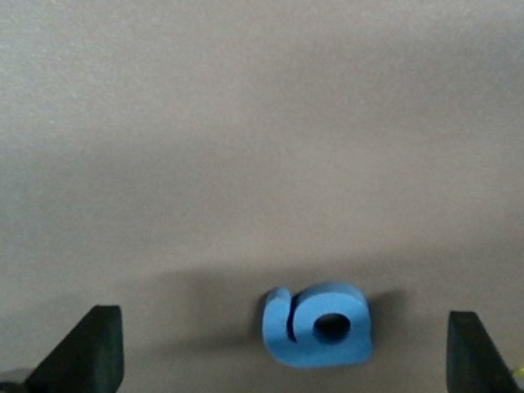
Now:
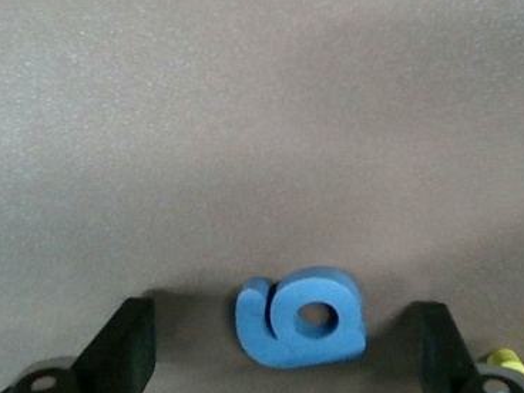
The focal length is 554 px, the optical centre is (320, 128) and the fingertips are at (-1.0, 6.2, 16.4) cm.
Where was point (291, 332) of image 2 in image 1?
[309, 337]
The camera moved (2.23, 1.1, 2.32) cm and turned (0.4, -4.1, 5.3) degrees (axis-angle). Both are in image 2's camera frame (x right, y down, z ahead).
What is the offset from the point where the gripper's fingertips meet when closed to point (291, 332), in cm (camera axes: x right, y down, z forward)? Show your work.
In image 1: (309, 337)
Lens distortion: small
With the camera's turn undone = (309, 337) rotated by (-0.4, 4.1, -5.3) degrees = (368, 340)
Parallax in x = 368 − 291 = 77 px
Pixels from centre = 368 − 320 = 48 px
Depth = (focal length × move right − pixels from centre × move ahead) / parallax = (554 × 2.23 − 48 × 2.32) / 77 = (1235.42 − 111.36) / 77 = 1124.06 / 77 = 14.6 cm
Right of the camera = (x − centre x) × depth / focal length = (291 − 320) × 14.6 / 554 = -0.8 cm
Down from the camera = (y − centre y) × depth / focal length = (332 − 128) × 14.6 / 554 = 5.4 cm
From the fingertips = (right, down, depth) − fingertips = (-0.8, 5.4, 14.6) − (-1.0, 6.2, 16.4) = (0.2, -0.8, -1.8) cm
Between the fingers? yes
